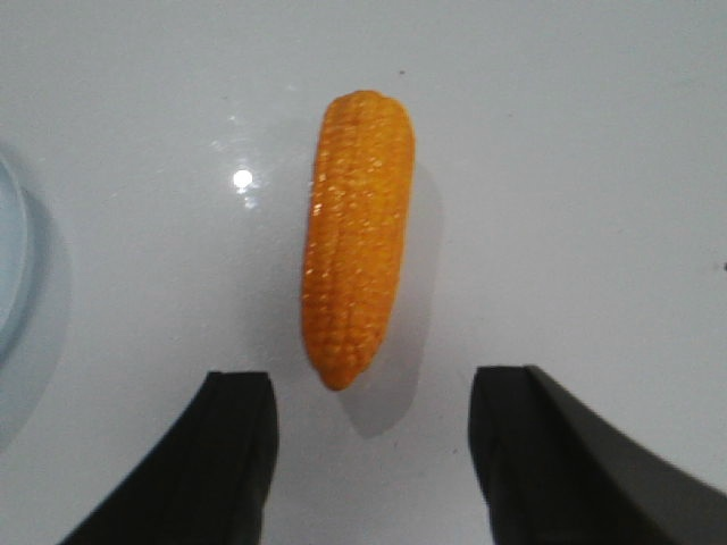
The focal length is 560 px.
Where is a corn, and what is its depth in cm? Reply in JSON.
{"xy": [365, 158], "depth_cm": 24.2}
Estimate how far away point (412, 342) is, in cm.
25.9
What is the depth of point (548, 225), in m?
0.271
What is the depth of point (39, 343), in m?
0.275
